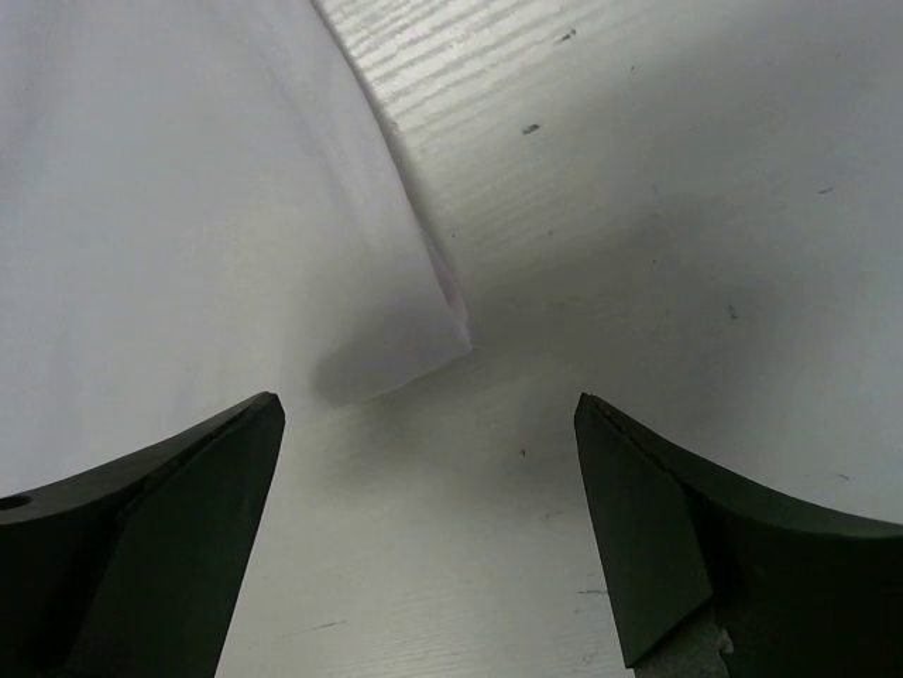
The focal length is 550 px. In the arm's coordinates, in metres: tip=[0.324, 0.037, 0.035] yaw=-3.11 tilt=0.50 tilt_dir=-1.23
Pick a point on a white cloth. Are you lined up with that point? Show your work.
White cloth: pixel (423, 331)
Going straight down, the gripper lands at: (445, 369)
Error right in the picture ≈ -0.007 m
Error up in the picture ≈ 0.013 m
Picture right, in the arm's axes = (cos(yaw), sin(yaw)) = (cos(-3.11), sin(-3.11)) = (-1.000, -0.032)
Picture up, in the arm's axes = (-sin(yaw), cos(yaw)) = (0.032, -1.000)
Move = error right × picture right + error up × picture up = -0.007 × (-1.000, -0.032) + 0.013 × (0.032, -1.000) = (0.007, -0.013) m
New position = tip + move = (0.324, 0.037) + (0.007, -0.013) = (0.331, 0.024) m
Length of the move = √(0.007² + (-0.013)²) = 0.015 m
Lined up (within 0.02 m)? 0.015 < 0.02, so yes
